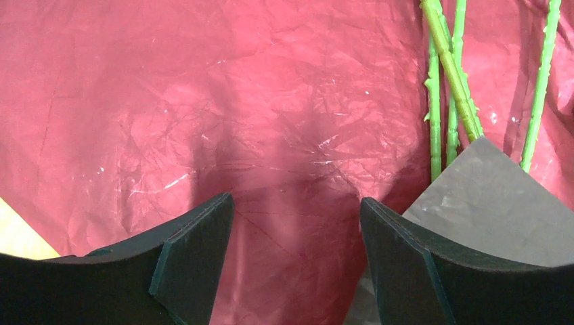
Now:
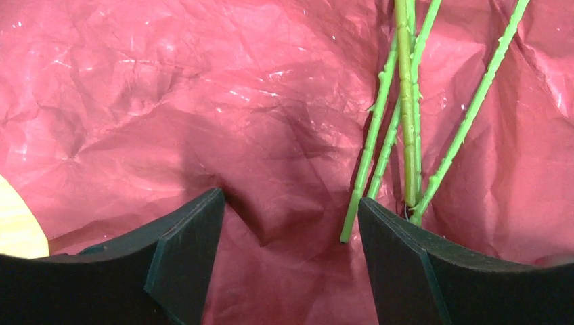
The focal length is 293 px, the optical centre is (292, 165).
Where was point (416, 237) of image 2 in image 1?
on the gripper
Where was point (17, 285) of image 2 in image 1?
on the gripper
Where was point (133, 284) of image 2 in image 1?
on the gripper
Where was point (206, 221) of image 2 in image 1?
on the gripper
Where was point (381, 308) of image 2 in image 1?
on the gripper
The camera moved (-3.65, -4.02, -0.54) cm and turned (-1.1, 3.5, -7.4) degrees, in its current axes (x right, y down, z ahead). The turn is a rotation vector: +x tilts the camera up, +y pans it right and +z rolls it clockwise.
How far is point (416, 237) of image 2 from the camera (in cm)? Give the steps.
Same point in image 1: it moves with the camera, so can't triangulate
Estimated depth ≈ 9.0 cm
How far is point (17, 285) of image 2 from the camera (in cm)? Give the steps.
Same point in image 1: it moves with the camera, so can't triangulate
Estimated depth ≈ 4.2 cm
